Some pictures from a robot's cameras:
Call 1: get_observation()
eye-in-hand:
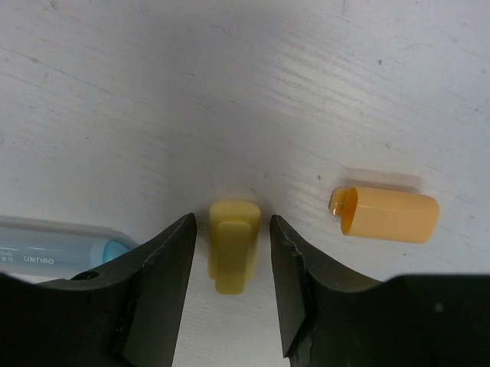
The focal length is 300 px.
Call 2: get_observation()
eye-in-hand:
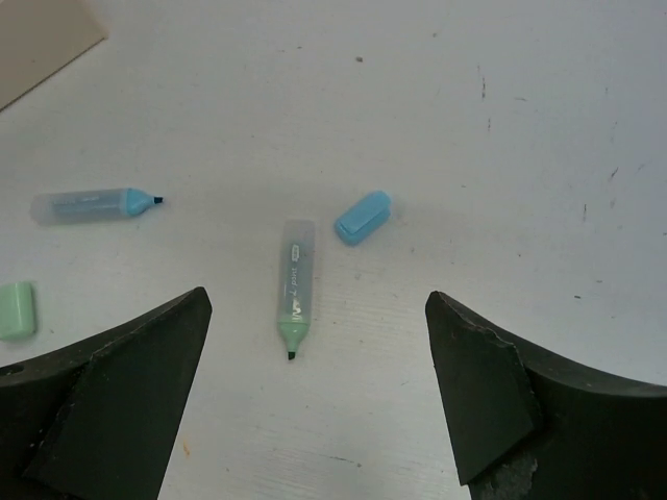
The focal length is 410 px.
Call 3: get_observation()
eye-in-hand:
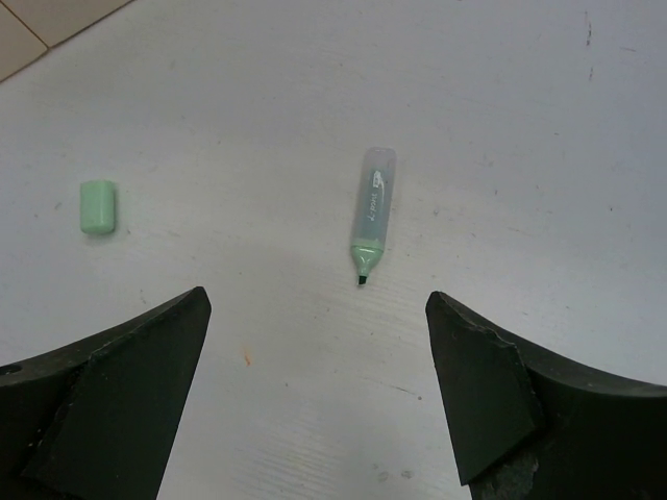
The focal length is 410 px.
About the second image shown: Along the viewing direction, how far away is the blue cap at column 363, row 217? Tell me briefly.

Depth: 306 millimetres.

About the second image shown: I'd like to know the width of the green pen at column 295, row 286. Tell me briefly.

Probably around 24 millimetres.

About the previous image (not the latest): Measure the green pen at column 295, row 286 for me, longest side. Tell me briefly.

102 millimetres or so.

